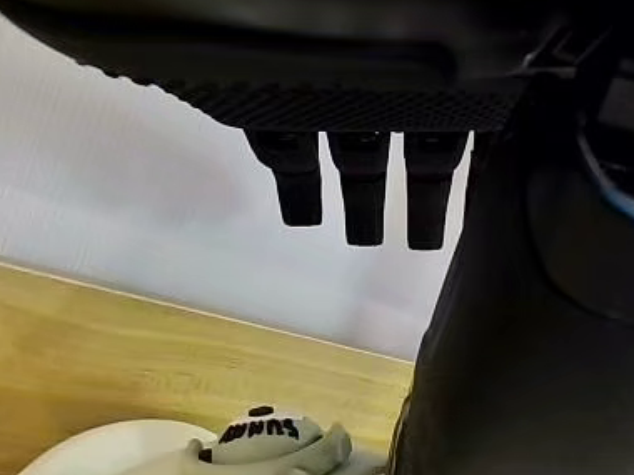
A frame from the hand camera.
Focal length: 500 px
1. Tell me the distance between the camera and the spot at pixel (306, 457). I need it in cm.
11.1 centimeters.
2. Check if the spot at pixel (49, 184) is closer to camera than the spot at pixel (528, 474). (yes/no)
No.
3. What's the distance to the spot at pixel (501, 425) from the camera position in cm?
6.4 centimeters.
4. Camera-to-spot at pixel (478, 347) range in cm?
6.0 centimeters.
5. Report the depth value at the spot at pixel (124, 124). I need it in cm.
24.7 centimeters.
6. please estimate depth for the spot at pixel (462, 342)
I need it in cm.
6.2 centimeters.
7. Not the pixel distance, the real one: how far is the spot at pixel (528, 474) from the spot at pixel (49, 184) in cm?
23.3 centimeters.
